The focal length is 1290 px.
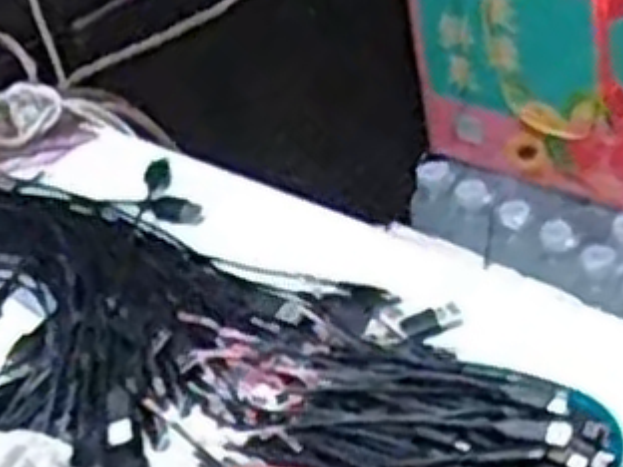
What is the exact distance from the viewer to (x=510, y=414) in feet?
1.77

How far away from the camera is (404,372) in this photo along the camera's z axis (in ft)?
1.89

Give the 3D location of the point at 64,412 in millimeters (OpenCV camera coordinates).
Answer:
(-117, 87, 665)

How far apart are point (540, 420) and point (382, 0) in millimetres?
819

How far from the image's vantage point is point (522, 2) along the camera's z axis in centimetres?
115.3

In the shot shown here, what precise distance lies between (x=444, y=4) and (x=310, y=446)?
0.75m

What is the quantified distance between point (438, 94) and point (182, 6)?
0.31 m

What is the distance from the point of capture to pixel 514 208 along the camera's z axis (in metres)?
1.27

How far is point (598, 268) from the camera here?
1.17 meters

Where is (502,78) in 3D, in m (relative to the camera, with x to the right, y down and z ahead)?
(0.181, -0.148, 1.220)

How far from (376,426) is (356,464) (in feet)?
0.07

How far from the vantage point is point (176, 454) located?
0.62 m

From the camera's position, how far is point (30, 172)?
87.6 centimetres

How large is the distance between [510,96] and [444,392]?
704 mm

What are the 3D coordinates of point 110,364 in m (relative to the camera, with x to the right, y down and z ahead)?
(-0.098, 0.065, 0.682)

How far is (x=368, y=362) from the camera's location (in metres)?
0.59

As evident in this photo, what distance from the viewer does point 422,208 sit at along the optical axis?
4.333ft

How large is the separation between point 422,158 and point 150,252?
60.4 cm
